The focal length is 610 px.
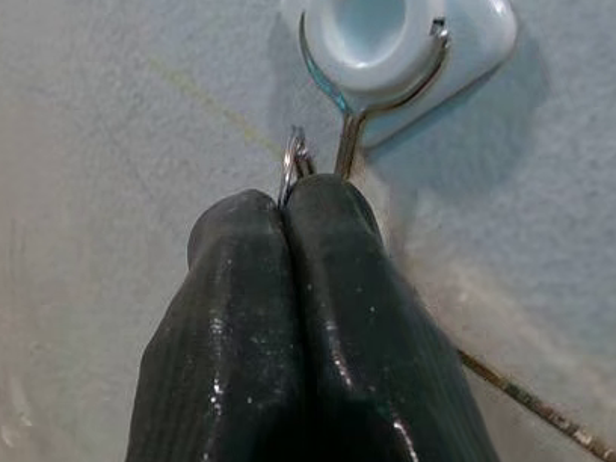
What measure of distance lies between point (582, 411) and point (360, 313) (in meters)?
0.07

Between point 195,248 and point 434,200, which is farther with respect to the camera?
point 434,200

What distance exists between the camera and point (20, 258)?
0.26 metres

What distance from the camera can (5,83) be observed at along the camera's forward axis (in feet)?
0.77

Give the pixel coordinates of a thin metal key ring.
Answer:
[292,150]

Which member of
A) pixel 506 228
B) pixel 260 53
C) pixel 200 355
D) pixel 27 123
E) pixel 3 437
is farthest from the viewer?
pixel 3 437

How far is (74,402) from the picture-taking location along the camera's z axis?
0.802 feet

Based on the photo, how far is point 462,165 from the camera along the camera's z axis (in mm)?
116

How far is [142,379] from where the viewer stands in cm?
6.4

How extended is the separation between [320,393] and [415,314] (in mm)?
14

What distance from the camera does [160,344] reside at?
64 millimetres

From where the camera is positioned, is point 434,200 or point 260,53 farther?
point 260,53

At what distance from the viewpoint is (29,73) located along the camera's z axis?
219mm

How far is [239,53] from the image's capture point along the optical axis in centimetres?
14.7

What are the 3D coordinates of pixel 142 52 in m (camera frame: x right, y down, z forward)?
(-0.048, -0.052, 0.172)

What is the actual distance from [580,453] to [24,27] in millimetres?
215

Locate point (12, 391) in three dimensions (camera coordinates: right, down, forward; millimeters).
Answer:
(-143, 78, 290)

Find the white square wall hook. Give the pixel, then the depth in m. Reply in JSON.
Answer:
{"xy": [397, 12], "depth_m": 0.112}

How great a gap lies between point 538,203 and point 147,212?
4.61 inches
